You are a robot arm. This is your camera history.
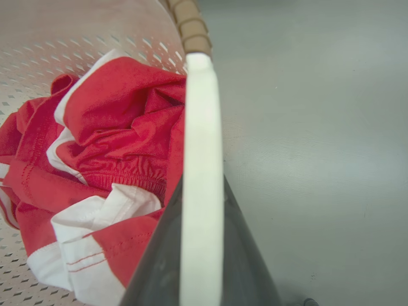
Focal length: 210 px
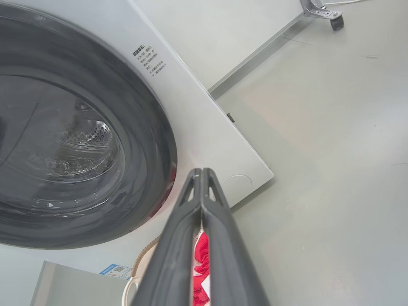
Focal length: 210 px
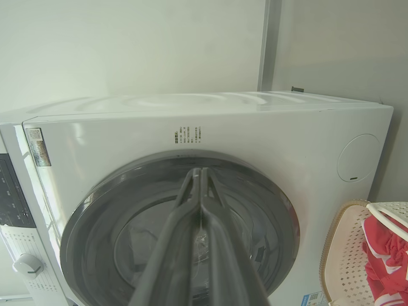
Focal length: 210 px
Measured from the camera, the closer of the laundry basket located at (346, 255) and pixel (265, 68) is the laundry basket located at (346, 255).
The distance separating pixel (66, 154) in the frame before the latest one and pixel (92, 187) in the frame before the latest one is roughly 90 mm.
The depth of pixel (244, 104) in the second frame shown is 975 mm.
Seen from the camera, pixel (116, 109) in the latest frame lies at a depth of 428 mm.
